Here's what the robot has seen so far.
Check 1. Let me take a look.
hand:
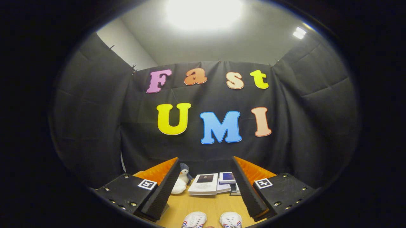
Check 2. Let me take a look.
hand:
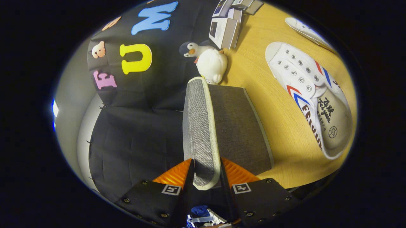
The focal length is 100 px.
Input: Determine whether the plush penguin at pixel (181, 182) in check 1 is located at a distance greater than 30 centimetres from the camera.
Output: Yes
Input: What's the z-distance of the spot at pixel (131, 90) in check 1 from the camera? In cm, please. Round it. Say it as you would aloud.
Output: One hundred two centimetres
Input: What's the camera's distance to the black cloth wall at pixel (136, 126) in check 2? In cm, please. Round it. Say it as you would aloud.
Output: Ninety centimetres
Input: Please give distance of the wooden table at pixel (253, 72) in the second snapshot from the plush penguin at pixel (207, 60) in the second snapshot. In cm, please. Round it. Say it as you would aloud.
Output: Twenty-one centimetres
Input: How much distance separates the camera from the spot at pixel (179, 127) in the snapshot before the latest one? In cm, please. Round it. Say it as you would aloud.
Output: Ninety-one centimetres
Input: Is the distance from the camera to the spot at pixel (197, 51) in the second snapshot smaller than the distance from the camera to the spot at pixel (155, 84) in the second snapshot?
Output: Yes
